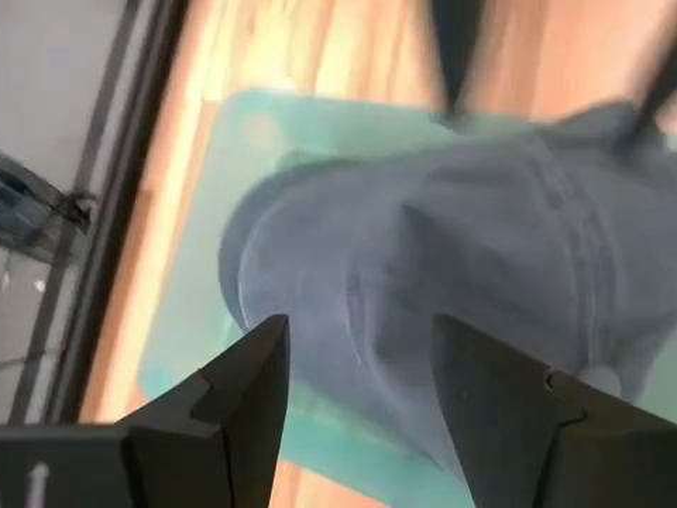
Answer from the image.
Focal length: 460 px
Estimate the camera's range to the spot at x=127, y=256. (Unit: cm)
35.0 centimeters
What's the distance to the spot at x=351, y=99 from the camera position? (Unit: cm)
32.0 centimeters
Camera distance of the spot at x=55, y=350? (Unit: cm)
34.6 centimeters
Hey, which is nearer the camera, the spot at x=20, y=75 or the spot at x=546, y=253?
the spot at x=546, y=253
